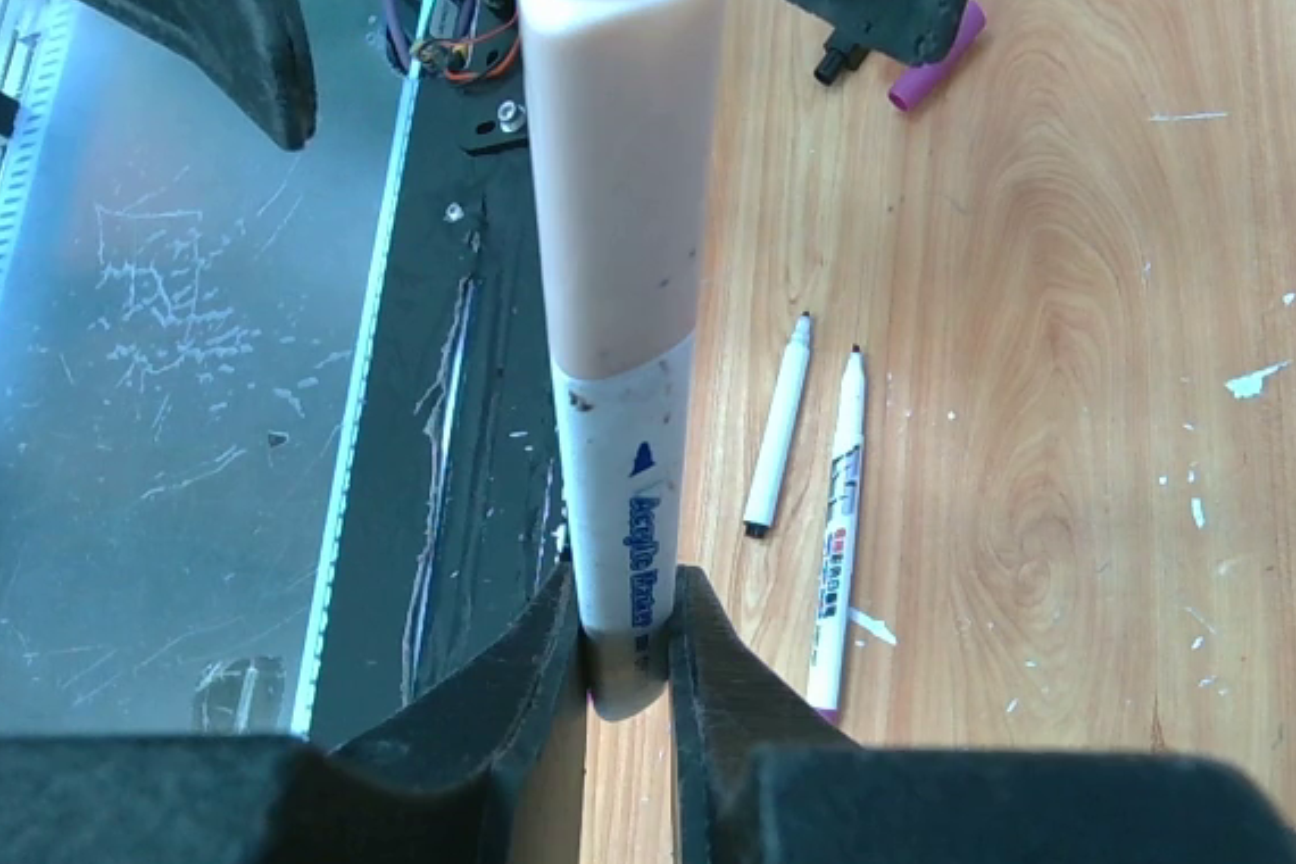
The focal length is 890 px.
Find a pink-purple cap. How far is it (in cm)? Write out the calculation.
Position in the image: (917, 82)
Edges: (896, 105), (982, 12)
Span in the image = sqrt((982 - 896)**2 + (105 - 12)**2) = 127 px
Real span ~ 4.4 cm
Distance from the camera = focal length * real span / span in the image = 890 * 4.4 / 127 = 30.8 cm
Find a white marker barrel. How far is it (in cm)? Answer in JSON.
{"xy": [619, 7], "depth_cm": 4.6}
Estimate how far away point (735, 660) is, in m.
0.10
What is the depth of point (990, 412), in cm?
29.3
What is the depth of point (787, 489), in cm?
31.6
